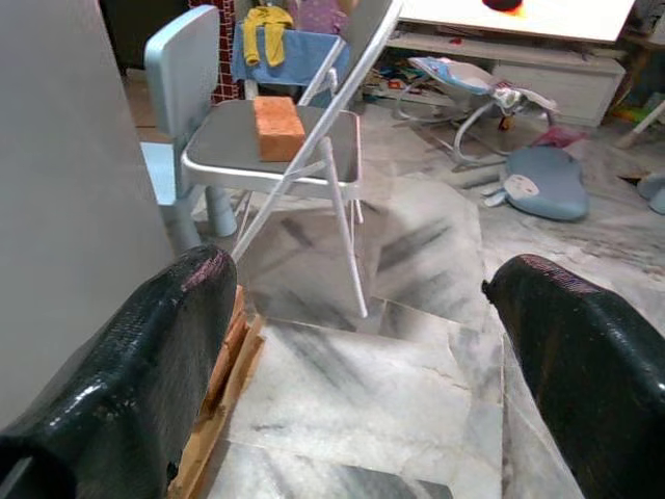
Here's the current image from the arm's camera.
1. In this picture, how far from the camera is the spot at (x=220, y=251) (centimetres)? Roughly is fine.
9cm
2. How far apart, point to point, are the spot at (x=425, y=448) and the spot at (x=320, y=315) (centimetres)? Roughly is fine.
39cm
3. Does the spot at (x=463, y=240) appear deeper in the image than the spot at (x=320, y=315)? Reply YES or NO.
YES
4. Of the spot at (x=425, y=448) and the spot at (x=247, y=308), which lies nearer to the camera?
the spot at (x=425, y=448)
